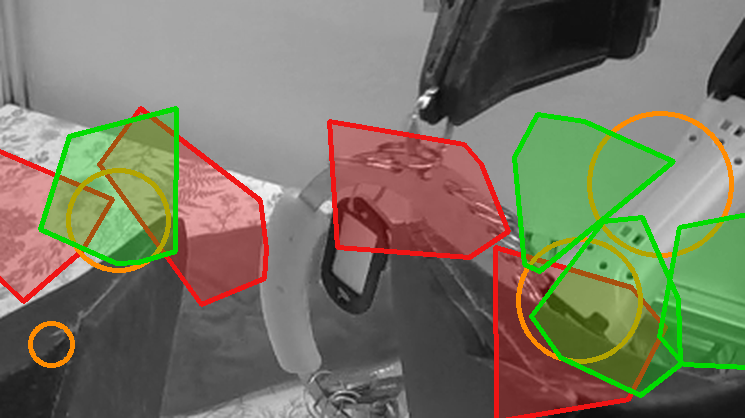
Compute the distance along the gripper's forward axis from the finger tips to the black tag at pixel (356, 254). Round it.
1 inch
